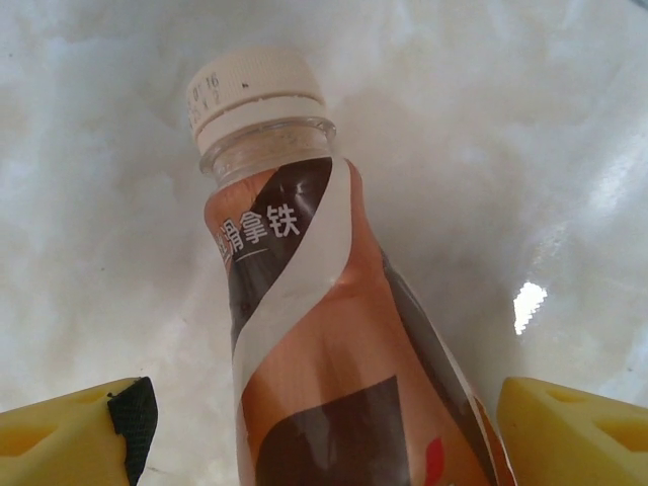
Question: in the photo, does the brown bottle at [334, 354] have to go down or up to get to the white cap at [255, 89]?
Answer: up

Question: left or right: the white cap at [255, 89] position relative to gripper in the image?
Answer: left

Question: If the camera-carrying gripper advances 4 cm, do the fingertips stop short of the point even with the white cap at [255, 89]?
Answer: nope

